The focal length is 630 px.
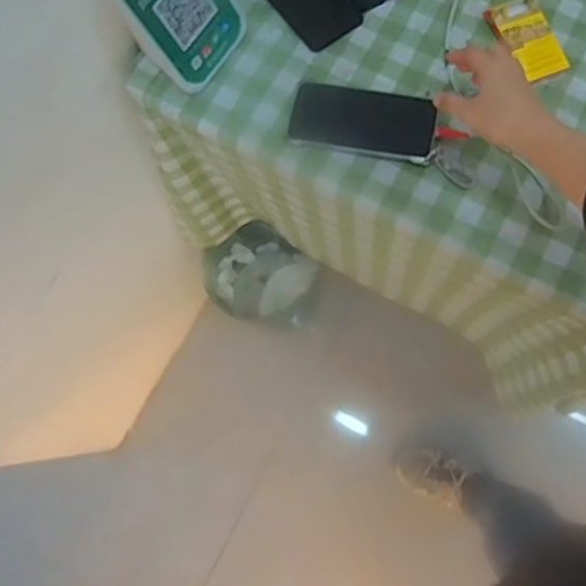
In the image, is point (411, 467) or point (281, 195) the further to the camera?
point (411, 467)

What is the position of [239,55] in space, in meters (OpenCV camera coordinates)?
(-0.059, -0.271, 0.701)

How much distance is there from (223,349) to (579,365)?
968mm

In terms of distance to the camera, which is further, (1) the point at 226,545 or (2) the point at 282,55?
(1) the point at 226,545

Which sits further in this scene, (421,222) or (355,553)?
(355,553)

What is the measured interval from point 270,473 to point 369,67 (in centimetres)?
109.4

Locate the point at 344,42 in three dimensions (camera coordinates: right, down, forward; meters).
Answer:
(0.060, -0.290, 0.702)

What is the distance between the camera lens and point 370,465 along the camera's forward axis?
158.2 cm

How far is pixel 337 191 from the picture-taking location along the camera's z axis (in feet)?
2.176

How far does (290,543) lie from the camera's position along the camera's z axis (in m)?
1.495

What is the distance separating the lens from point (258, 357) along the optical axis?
157.4 centimetres

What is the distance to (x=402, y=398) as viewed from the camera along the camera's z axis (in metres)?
1.578

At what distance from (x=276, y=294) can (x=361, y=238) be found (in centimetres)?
38.8

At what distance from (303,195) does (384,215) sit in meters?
0.116

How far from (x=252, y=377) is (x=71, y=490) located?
446mm

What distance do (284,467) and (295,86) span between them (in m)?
1.083

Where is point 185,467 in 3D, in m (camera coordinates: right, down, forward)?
(-0.233, 0.386, 1.486)

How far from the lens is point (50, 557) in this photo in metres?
1.335

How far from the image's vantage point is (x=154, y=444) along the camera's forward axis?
1472 millimetres

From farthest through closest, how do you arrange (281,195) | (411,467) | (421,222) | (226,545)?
1. (226,545)
2. (411,467)
3. (281,195)
4. (421,222)

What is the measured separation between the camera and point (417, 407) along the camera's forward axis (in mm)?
1575

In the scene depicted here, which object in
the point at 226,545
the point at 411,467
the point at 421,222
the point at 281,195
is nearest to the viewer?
the point at 421,222

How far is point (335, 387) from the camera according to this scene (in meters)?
1.605
